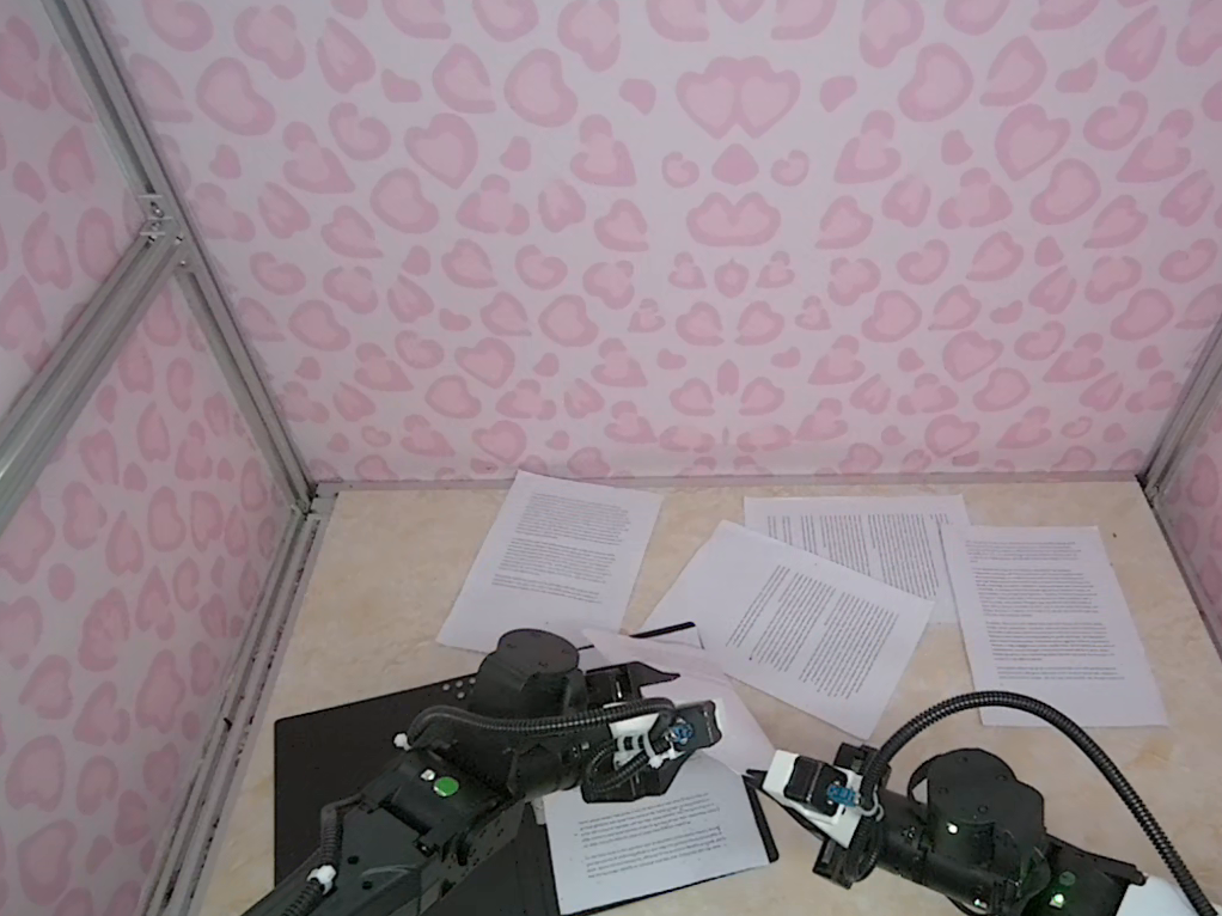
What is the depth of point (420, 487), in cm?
125.3
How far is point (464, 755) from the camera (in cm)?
60.7
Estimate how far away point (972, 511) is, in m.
1.20
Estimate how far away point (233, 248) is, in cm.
99.5
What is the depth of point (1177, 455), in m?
1.21
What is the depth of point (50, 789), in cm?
80.4
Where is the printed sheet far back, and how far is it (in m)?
(923, 536), 1.175 m
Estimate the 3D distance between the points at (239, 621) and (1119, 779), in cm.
101.1
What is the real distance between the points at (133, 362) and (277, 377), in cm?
21.7
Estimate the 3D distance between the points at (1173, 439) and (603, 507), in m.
0.77
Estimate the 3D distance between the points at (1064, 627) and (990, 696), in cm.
57.5
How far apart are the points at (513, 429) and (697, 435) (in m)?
0.25
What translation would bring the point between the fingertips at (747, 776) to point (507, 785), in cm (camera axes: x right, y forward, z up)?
-17.0, -13.8, 2.8
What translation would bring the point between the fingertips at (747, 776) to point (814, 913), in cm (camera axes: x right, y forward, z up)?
7.4, 13.2, -16.4
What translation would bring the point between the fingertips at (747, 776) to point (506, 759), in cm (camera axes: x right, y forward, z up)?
-17.0, -14.4, 4.6
